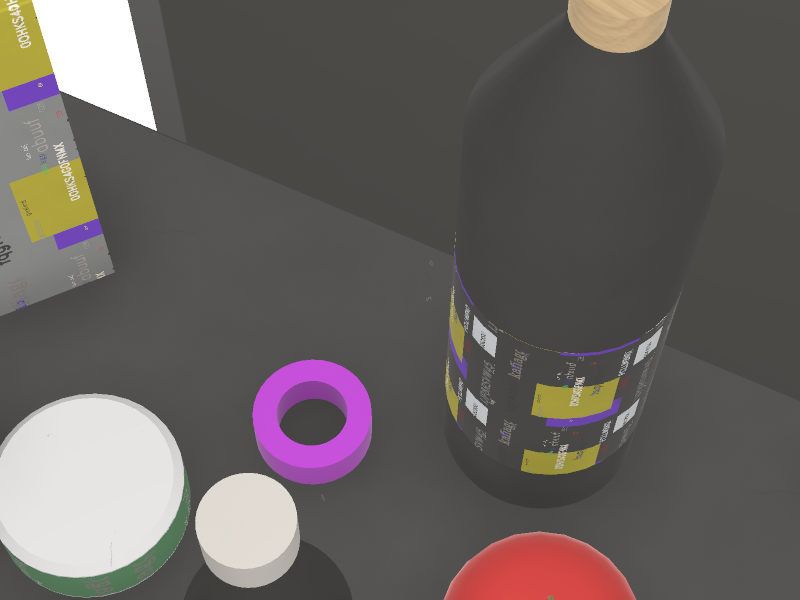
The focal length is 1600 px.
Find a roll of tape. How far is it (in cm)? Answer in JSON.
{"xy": [305, 387], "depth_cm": 73.2}
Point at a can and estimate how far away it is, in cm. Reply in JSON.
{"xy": [92, 495], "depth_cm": 68.2}
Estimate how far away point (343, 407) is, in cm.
73.3
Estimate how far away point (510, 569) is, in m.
0.628
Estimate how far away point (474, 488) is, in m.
0.722
